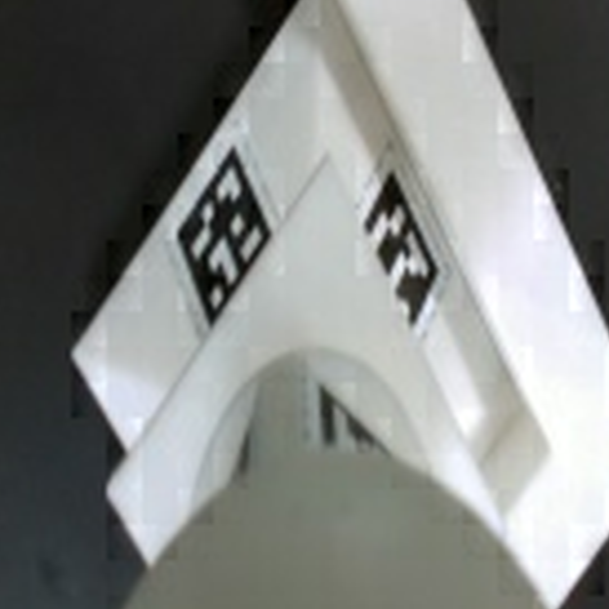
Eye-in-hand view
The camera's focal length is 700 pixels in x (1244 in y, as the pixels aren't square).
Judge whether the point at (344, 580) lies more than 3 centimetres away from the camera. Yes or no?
Yes

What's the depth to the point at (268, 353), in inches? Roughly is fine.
5 inches

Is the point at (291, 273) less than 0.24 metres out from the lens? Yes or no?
Yes

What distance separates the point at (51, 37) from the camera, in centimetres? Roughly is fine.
18 centimetres

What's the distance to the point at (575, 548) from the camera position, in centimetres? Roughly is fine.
17 centimetres

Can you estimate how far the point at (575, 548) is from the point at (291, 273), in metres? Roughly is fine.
0.09 metres

